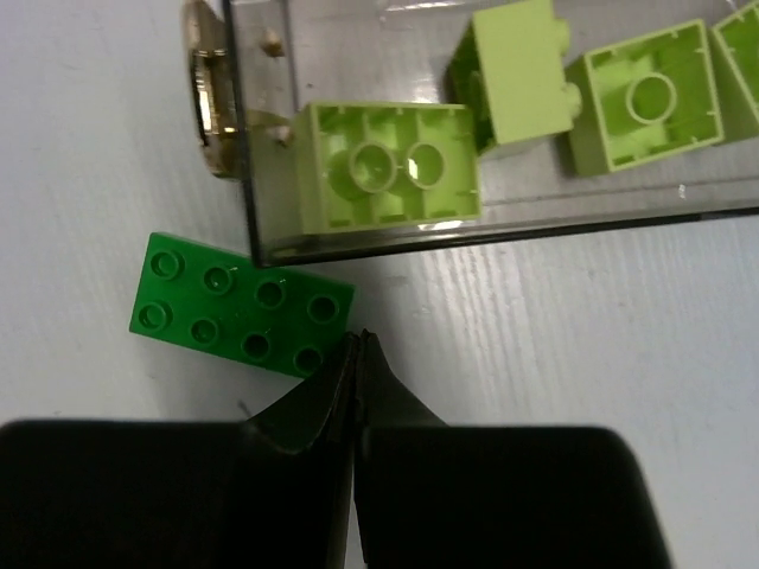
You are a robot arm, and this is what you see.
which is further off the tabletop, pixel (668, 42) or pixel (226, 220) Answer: pixel (668, 42)
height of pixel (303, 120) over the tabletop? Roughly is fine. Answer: 0.03 metres
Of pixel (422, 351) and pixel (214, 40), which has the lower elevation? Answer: pixel (422, 351)
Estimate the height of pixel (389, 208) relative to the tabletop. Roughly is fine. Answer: 0.02 metres
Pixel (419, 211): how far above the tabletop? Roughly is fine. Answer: 0.02 metres
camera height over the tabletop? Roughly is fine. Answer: 0.15 metres
